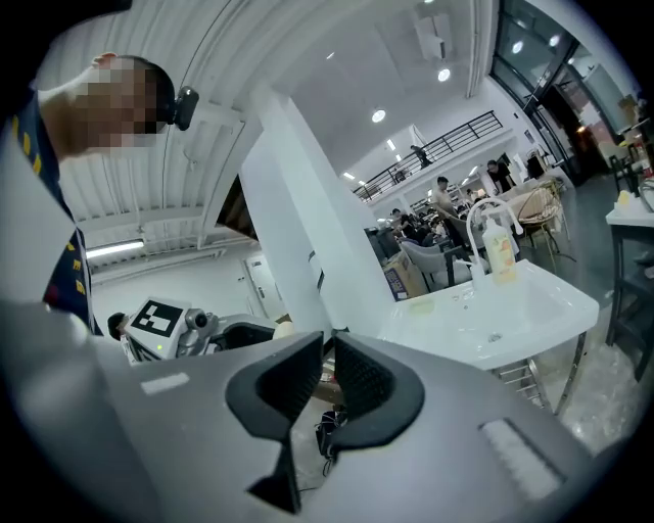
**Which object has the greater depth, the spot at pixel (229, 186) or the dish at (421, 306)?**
The spot at pixel (229, 186), I'd say.

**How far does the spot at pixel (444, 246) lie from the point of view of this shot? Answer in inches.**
That's 45.8 inches.

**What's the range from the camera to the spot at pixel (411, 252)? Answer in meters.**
I'd say 1.031 meters.

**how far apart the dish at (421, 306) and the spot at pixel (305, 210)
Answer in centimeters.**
They're about 76.1 centimeters apart.

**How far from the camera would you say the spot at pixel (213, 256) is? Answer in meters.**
Roughly 3.255 meters.

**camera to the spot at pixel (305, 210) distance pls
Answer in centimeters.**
79.4 centimeters from the camera.

